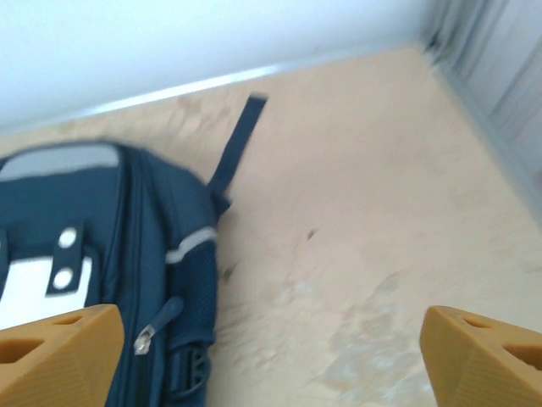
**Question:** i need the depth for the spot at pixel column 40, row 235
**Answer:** 277 mm.

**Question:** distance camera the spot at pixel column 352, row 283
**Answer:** 312 mm.

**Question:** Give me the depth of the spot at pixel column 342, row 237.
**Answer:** 336 mm.

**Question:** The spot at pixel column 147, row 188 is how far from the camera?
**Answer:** 309 mm.

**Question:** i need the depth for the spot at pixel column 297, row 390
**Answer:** 273 mm.

